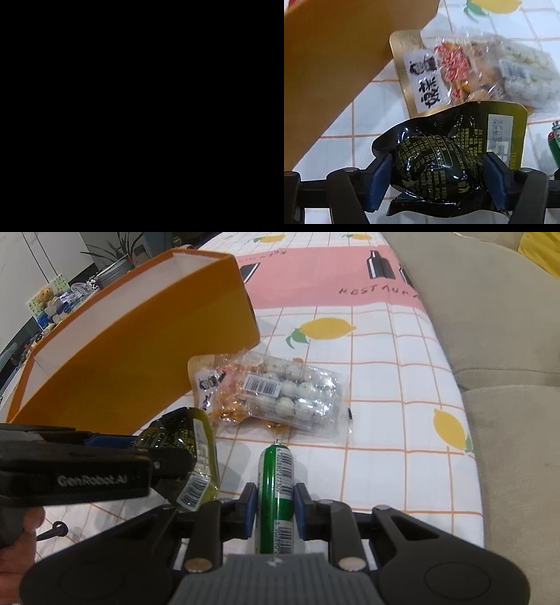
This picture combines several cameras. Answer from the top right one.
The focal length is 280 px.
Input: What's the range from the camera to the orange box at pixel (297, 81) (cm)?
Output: Approximately 14.4cm.
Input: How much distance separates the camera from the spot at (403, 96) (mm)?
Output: It's roughly 228mm from the lens.
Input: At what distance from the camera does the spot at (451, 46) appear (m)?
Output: 0.221m or so.
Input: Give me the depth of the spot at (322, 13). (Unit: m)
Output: The depth is 0.129m.
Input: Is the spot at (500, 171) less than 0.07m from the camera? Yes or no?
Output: No.
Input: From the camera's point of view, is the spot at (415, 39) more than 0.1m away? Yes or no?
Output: Yes.
